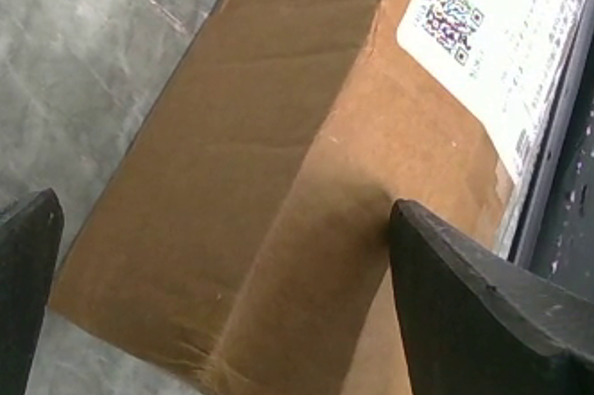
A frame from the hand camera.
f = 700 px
Straight-line distance, gripper fingertips to the box near x=376, y=59, in inches? I estimate 1.8 inches.
How far in front of the tool tip does the white label near x=494, y=6 sit along the gripper's axis, ignoring sideways offset, in inches? Around 2.1 inches to go.
How far laterally do the gripper fingers have to travel to be aligned with the white label near x=494, y=6, in inches? Roughly 2.6 inches right for the white label near x=494, y=6.
